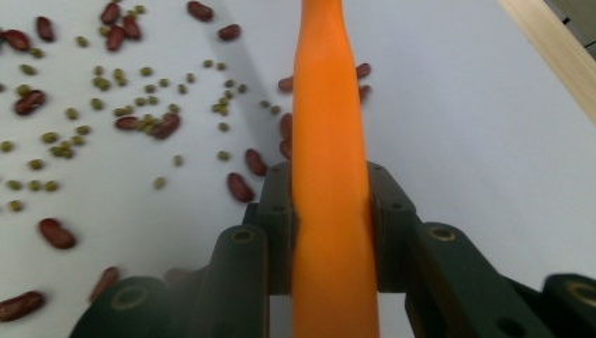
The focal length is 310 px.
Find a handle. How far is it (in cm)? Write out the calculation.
Pixel: (331, 141)
Edges: (291, 170), (367, 168)
Size in the image = √((367 − 291)² + (170 − 168)²) = 76 px
Physical size ≈ 2.2 cm
Distance = focal length × physical size / size in the image = 310 × 2.2 / 76 = 9.0 cm
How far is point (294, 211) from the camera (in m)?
0.09
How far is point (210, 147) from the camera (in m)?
0.15
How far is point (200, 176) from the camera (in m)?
0.15
